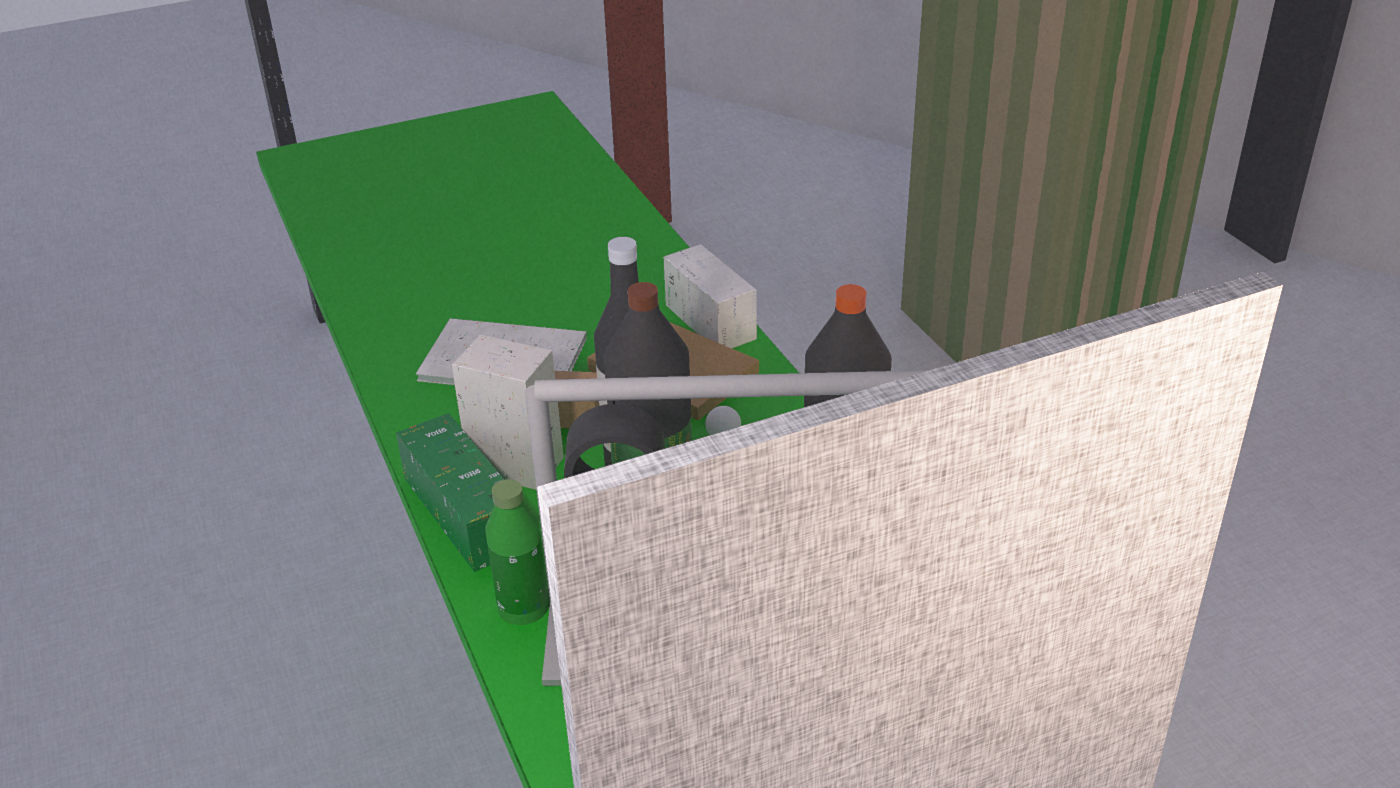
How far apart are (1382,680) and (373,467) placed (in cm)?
207.4

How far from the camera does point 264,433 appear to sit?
325.4 centimetres

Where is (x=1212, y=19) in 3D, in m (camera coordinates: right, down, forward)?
(0.995, -0.727, 2.756)

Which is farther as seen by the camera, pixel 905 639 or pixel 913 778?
pixel 913 778

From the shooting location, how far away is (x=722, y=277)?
6.120ft

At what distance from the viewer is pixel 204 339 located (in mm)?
3572

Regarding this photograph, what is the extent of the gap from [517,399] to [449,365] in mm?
291

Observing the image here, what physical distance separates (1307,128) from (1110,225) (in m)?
0.899

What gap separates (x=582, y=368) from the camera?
1844 millimetres

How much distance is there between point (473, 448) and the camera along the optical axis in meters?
1.602

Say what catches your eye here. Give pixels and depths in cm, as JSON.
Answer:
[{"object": "bottle", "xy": [516, 556], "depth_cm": 142.0}, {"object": "box", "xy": [502, 403], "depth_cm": 158.9}]

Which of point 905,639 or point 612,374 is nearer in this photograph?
point 905,639

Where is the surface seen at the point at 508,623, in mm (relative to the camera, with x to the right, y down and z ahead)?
(-199, 239, 1479)

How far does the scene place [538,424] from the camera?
130.0cm

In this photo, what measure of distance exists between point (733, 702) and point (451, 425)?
73.3cm

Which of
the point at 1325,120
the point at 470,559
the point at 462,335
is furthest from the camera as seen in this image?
the point at 1325,120

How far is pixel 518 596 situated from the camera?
1452 mm

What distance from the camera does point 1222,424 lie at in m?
1.059
